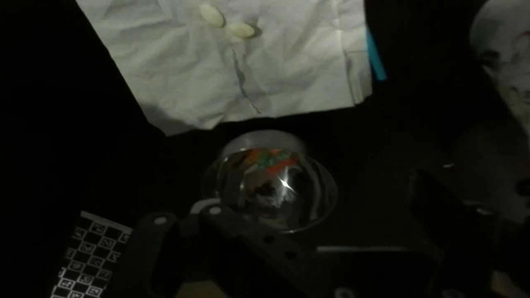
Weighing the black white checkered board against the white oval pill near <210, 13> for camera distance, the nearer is the white oval pill.
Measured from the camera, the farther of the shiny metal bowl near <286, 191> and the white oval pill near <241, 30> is the shiny metal bowl.
